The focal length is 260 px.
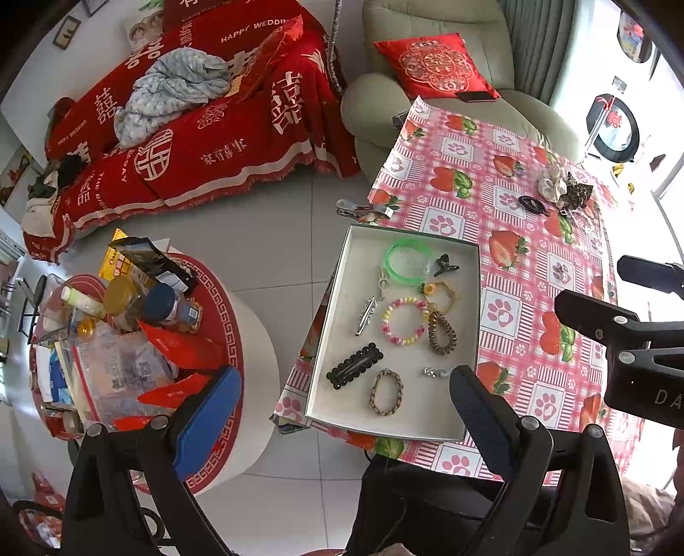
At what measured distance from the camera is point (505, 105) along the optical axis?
2.364 ft

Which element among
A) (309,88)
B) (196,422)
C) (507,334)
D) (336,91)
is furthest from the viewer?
(336,91)

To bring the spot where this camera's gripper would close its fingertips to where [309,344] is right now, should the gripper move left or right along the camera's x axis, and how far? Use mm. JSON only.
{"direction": "left", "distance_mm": 48}

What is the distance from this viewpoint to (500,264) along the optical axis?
392 millimetres

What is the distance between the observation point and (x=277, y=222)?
1.143 meters

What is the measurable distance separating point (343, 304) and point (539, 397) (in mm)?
350

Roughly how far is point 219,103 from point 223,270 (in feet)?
2.589

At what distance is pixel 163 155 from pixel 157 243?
0.418 meters

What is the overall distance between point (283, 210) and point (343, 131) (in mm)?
459

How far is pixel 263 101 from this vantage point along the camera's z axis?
31.64 inches

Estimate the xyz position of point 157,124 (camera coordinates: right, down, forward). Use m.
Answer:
(-0.966, -0.866, 0.889)

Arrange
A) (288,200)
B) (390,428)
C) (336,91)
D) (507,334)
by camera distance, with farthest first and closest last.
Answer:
(288,200)
(336,91)
(507,334)
(390,428)

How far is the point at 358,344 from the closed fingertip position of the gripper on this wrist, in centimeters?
23.8

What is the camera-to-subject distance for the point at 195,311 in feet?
1.956

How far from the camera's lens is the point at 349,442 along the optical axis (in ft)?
1.035

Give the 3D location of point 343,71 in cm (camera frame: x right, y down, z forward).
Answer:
(-1.0, -137.9, 121.8)

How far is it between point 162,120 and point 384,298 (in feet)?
4.684

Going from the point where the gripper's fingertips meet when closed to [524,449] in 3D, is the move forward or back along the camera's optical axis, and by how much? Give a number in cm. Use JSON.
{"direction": "back", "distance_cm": 7.5}

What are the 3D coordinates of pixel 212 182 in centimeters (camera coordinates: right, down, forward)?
(-62.6, -51.8, 105.8)

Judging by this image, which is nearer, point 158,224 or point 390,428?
point 390,428

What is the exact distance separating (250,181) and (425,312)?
3.468 feet

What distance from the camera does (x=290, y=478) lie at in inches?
30.11

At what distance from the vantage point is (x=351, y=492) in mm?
736

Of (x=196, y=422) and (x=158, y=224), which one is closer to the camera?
(x=196, y=422)

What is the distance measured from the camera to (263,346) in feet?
2.552

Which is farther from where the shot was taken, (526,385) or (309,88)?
(309,88)

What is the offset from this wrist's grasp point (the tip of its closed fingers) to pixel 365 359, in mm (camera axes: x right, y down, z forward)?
(28, 57, 220)
